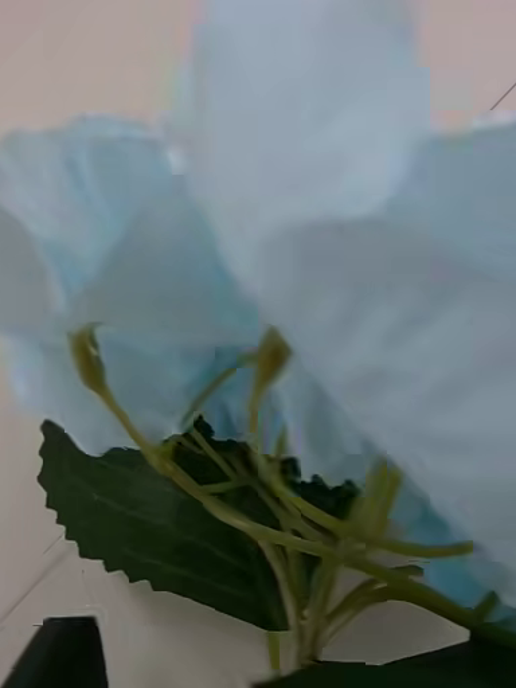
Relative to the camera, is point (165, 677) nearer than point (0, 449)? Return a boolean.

True

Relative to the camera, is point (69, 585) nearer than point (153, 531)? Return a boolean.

False

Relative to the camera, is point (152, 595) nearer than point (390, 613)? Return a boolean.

False

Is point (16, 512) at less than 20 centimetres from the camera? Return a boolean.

True

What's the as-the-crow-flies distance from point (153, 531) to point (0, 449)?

8.1 centimetres.

